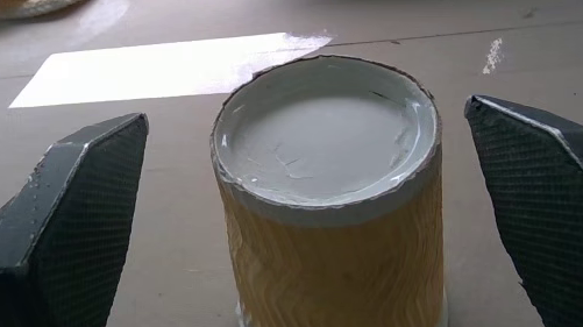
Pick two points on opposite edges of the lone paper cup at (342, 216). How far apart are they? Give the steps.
True span ≈ 4.9 cm
Endpoints: (226, 221), (441, 213)
Span in pixels = √((441 - 226)² + (221 - 213)²) = 215 px
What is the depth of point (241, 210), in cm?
9.8
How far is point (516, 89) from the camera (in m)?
0.22
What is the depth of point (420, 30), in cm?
27.4
